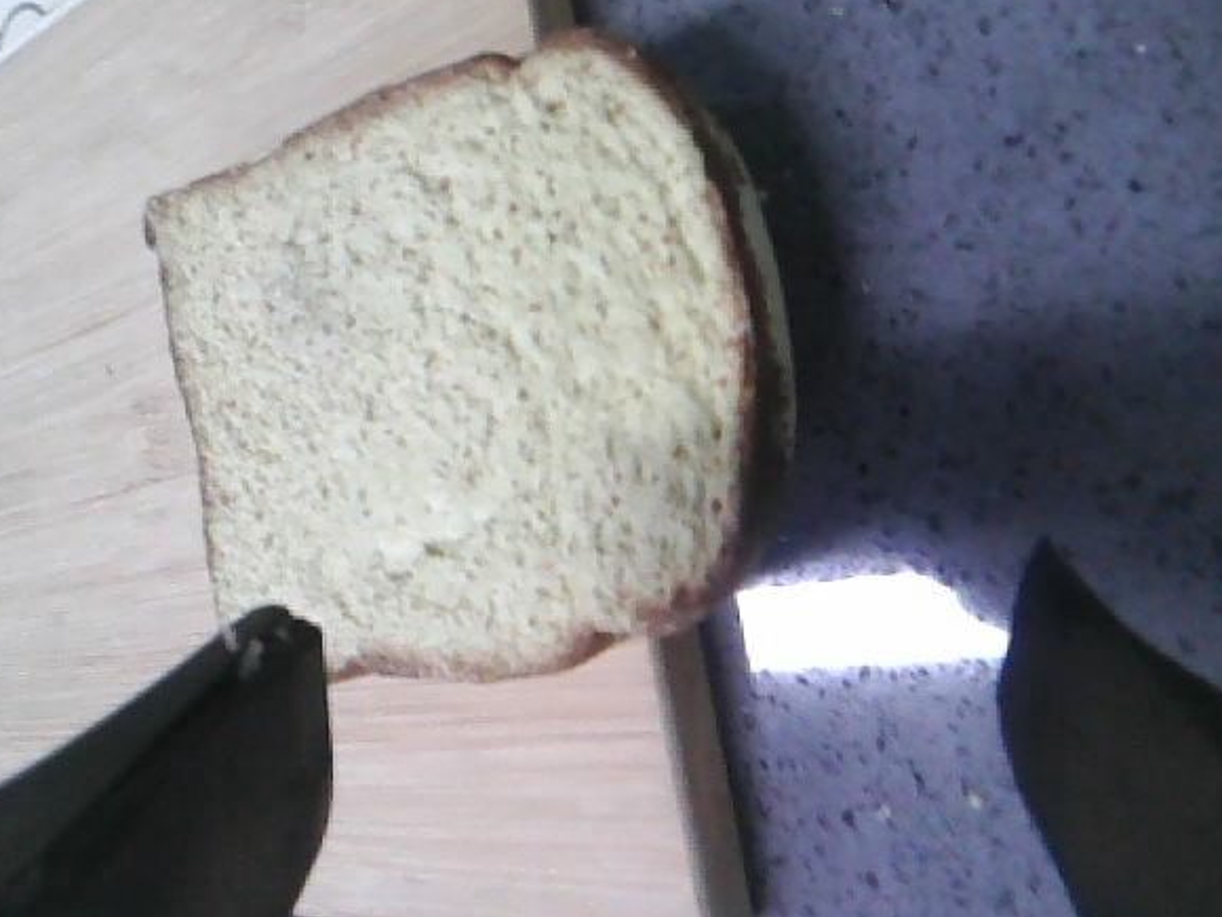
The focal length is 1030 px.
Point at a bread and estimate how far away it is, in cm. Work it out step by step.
Position in the image: (481, 338)
Opposite edges: (428, 73), (539, 670)
Span in pixels = √((539 - 428)² + (670 - 73)²) = 607 px
True span ≈ 11.0 cm
Depth = focal length × true span / span in pixels = 1030 × 11.0 / 607 = 18.7 cm
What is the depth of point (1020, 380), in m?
0.170
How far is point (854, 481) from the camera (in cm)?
18.6
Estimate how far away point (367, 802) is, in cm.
23.3
